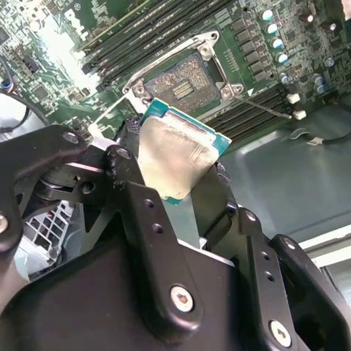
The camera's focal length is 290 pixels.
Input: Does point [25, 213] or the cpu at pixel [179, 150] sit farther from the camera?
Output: The cpu at pixel [179, 150].
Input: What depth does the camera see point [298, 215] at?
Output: Approximately 23.2 cm.
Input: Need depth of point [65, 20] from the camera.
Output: Approximately 24.3 cm.
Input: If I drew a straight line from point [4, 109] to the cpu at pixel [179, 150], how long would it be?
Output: Approximately 25.1 cm.
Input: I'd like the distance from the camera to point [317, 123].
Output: Approximately 29.4 cm.
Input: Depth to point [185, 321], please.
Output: Approximately 5.8 cm.
